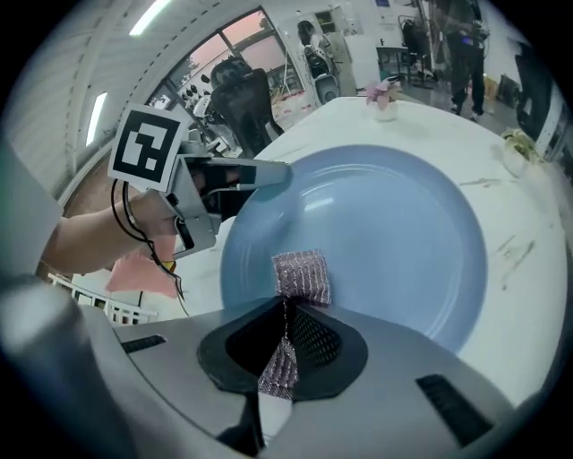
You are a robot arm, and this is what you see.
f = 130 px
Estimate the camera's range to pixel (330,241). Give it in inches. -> 5.7
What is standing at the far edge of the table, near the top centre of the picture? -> A small potted plant
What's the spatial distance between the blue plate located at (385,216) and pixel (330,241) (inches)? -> 2.6
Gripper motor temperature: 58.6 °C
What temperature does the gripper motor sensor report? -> 58.6 °C
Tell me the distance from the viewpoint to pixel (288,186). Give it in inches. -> 7.1
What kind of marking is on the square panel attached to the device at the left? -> A black and white fiducial marker pattern
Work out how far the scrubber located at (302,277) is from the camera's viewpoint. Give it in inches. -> 4.2
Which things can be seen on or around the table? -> Plate, sponge-like scrubber, grippers, potted plants, chairs, people
